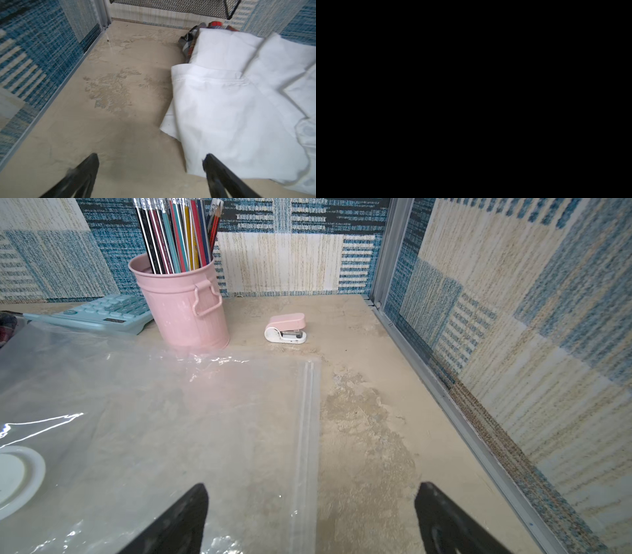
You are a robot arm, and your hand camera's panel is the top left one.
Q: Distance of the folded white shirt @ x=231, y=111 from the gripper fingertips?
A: Roughly 13.6 centimeters.
